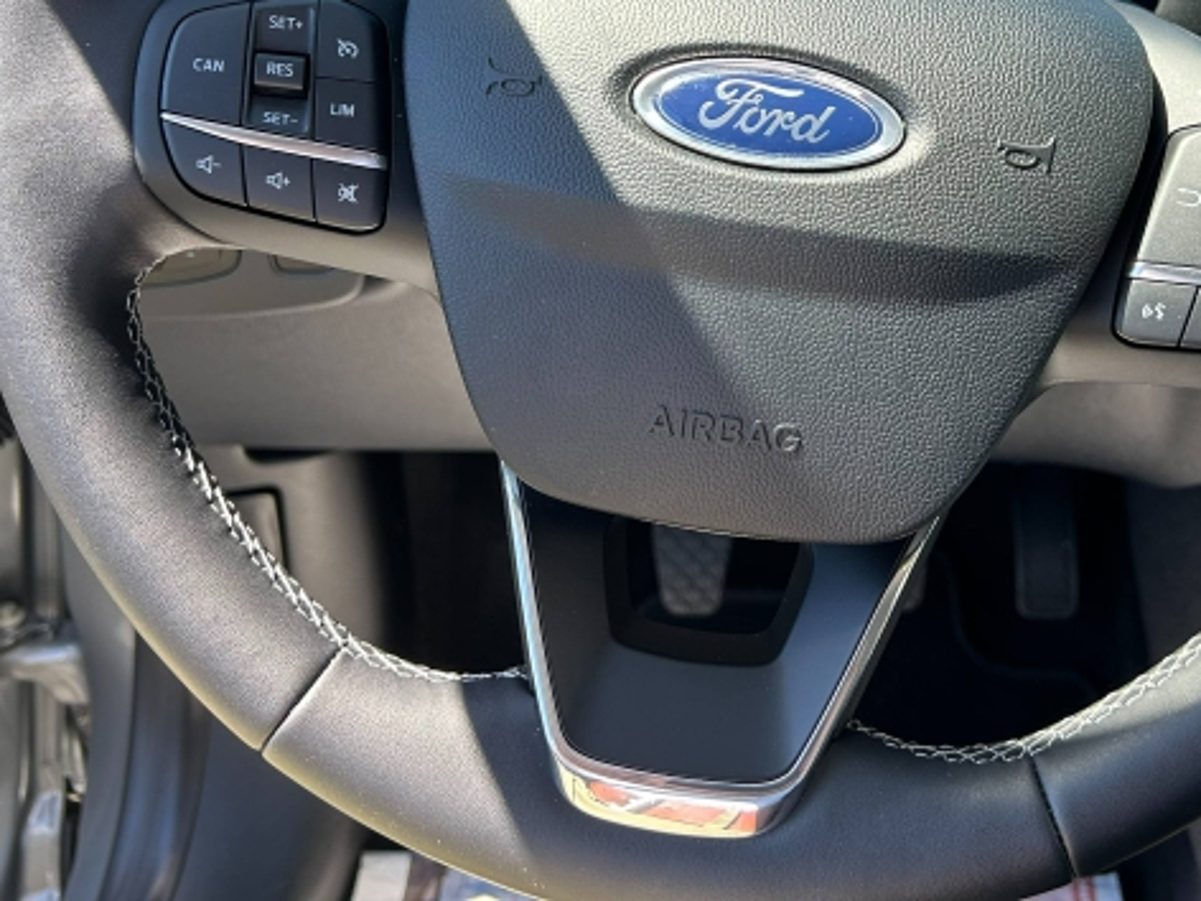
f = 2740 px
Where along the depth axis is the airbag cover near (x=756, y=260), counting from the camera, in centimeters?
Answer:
61.1 cm.
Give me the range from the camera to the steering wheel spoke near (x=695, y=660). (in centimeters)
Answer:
62.2 cm.
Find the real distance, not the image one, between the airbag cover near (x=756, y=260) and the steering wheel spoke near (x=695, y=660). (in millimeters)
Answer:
93 mm.
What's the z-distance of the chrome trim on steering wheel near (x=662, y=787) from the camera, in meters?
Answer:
0.582 m.
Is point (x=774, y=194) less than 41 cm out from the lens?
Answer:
No.
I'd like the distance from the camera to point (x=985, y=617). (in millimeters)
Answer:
1105 mm.
